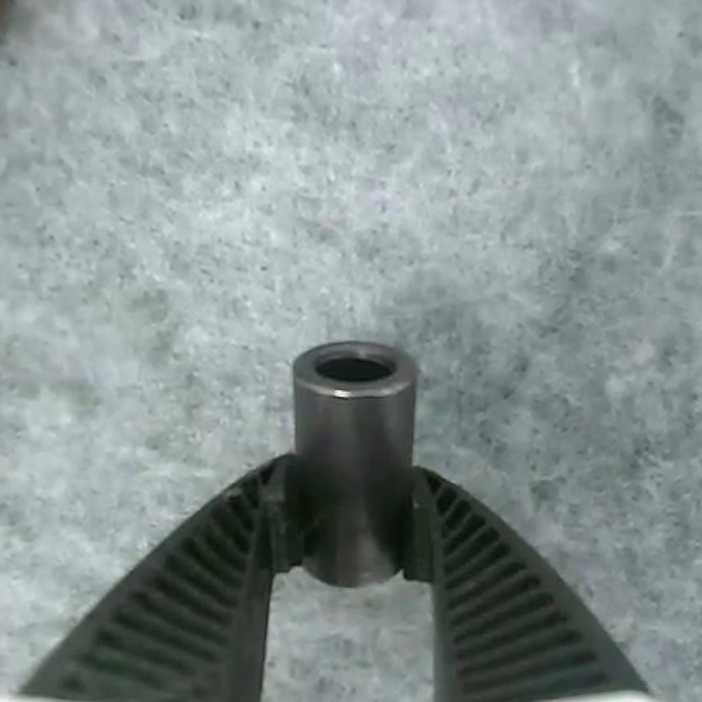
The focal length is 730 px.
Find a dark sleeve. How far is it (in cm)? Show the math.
Pixel: (351, 439)
Opposite edges: (355, 342), (355, 586)
Span in the image = 586 - 342 = 244 px
True span: about 4.1 cm
Distance from the camera = focal length * true span / span in the image = 730 * 4.1 / 244 = 12.3 cm
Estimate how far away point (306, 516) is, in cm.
12.2
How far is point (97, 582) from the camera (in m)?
0.138
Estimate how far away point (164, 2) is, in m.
0.144
